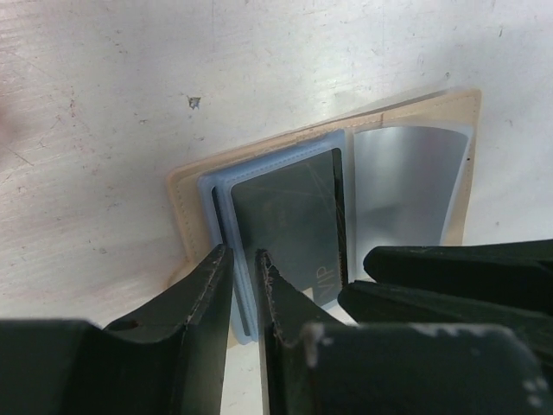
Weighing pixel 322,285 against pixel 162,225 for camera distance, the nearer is pixel 162,225.
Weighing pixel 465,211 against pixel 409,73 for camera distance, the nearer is pixel 409,73.
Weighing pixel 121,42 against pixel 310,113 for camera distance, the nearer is pixel 121,42.
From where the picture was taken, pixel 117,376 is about 4 cm away.
